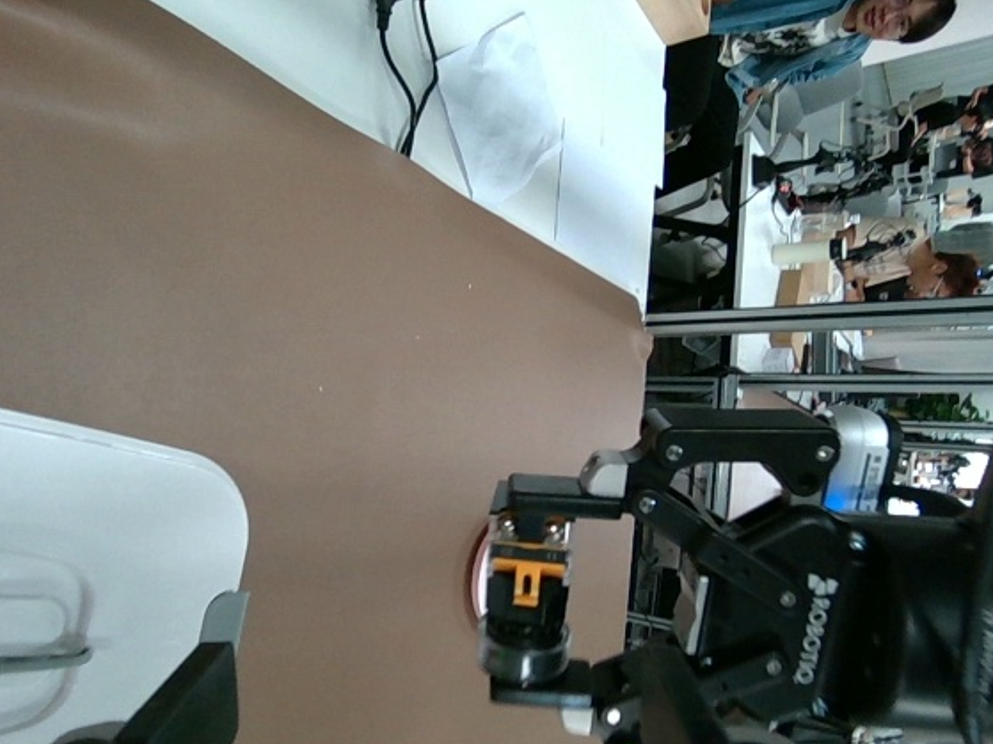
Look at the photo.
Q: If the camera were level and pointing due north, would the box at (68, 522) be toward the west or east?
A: West.
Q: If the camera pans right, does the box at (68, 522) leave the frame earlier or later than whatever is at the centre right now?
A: Earlier.
